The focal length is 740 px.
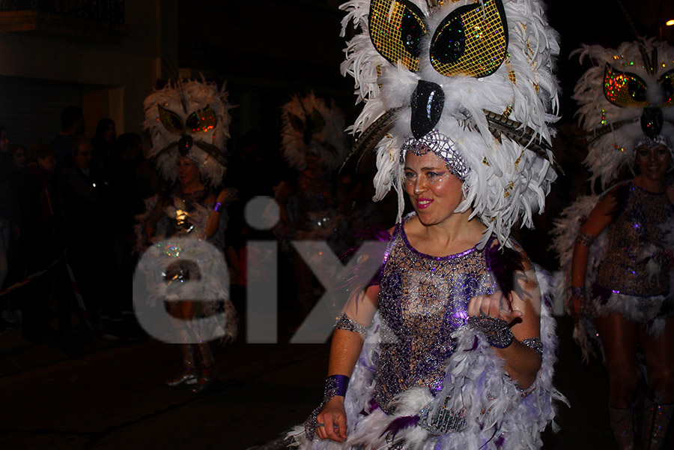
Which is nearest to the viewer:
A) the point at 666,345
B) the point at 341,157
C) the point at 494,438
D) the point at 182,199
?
the point at 494,438

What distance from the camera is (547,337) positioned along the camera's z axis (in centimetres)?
285

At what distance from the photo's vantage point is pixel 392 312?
285cm

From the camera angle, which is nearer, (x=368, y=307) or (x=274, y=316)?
(x=368, y=307)

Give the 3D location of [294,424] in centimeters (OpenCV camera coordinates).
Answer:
(-31, 146, 544)

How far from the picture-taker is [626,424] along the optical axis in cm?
454

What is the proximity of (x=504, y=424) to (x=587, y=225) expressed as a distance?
2463 mm

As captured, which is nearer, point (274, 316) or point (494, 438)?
point (494, 438)

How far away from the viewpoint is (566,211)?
534 cm

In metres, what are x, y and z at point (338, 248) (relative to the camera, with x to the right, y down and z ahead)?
(0.02, 0.29, 9.09)

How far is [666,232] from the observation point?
185 inches

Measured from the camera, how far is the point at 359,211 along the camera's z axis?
31.9ft

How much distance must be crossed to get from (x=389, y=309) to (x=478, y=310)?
1.74 feet

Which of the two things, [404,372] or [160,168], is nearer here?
[404,372]

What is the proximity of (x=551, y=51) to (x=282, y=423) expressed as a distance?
3.66 metres

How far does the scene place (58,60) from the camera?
497 inches

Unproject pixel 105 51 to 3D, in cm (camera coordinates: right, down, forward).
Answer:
(-422, -316, 1353)

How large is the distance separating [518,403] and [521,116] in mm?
1021

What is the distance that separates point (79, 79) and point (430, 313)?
11.7 m

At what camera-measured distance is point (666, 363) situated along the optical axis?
14.8 feet

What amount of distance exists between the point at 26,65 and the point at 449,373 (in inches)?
447

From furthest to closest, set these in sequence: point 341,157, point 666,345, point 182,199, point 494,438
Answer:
point 341,157 > point 182,199 > point 666,345 > point 494,438

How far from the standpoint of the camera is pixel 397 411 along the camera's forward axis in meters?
2.74
